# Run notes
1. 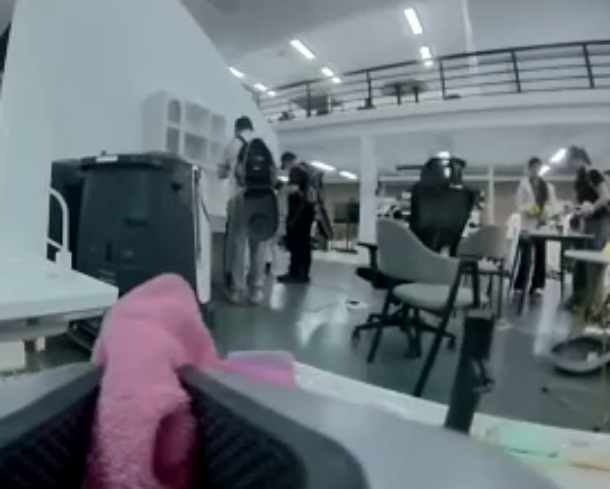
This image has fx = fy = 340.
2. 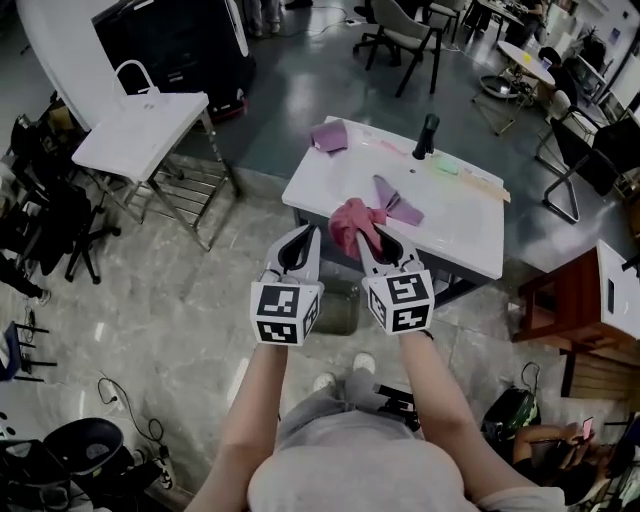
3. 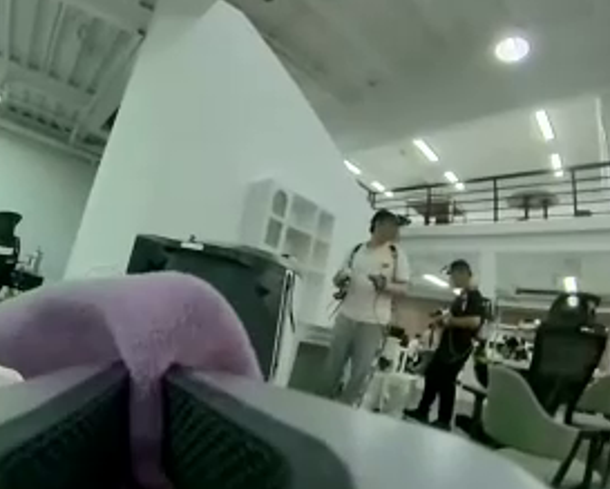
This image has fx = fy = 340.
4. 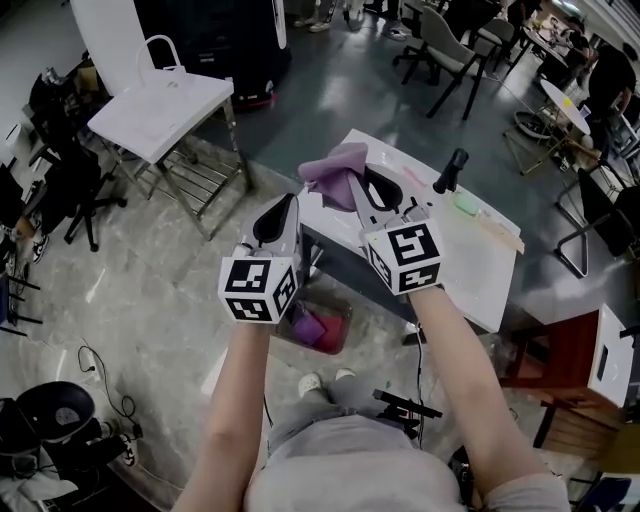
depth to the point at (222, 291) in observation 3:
1.38 m
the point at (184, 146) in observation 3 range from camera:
2.38 m
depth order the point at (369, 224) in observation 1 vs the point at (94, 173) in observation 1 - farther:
The point at (369, 224) in observation 1
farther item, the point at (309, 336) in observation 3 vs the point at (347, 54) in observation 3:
The point at (347, 54) in observation 3
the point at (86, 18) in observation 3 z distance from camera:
1.81 m
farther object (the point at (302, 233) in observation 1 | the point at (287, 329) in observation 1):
The point at (302, 233) in observation 1
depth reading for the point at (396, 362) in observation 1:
1.97 m
